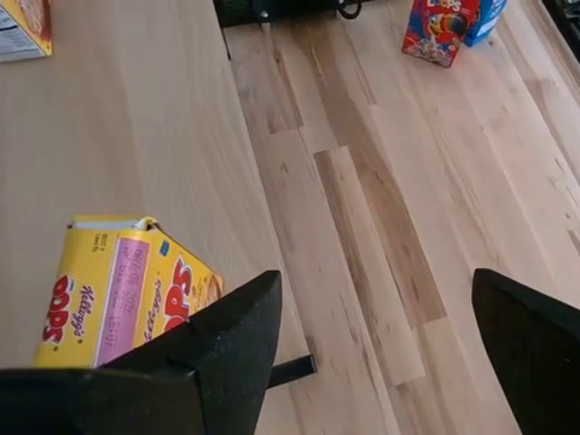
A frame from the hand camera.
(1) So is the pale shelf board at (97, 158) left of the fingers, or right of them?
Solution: For the pale shelf board at (97, 158), it's left.
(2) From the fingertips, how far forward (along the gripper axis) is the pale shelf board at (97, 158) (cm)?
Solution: About 20.6 centimeters along the axis.
